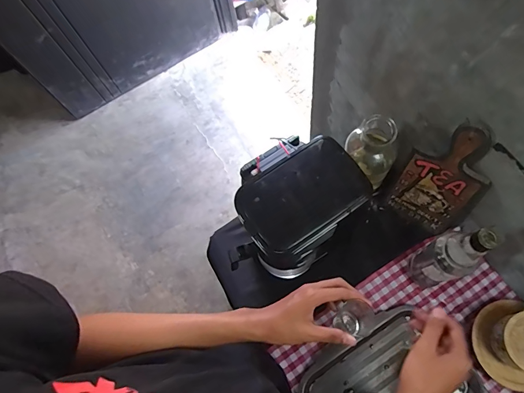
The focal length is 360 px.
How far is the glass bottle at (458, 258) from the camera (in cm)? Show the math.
Edge pixels: (408, 274), (497, 236)
Actual size ~ 16.7 cm
Size in the image = sqrt((497 - 408)**2 + (274 - 236)**2) = 97 px
Distance = focal length * actual size / size in the image = 360 * 16.7 / 97 = 62.0 cm
